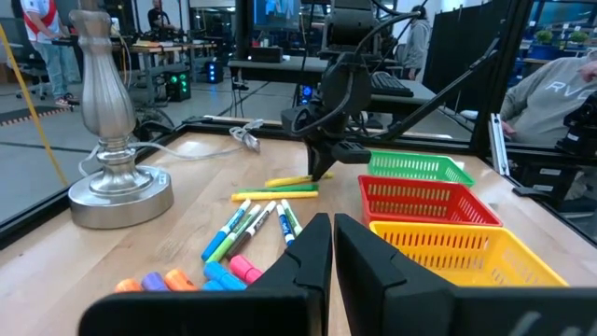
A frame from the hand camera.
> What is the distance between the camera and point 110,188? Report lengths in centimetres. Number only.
39.1
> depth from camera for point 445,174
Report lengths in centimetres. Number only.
52.6
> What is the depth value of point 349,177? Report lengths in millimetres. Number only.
570
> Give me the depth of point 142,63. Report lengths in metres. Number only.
4.312
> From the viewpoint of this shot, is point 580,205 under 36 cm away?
No.
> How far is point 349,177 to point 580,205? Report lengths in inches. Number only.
25.3
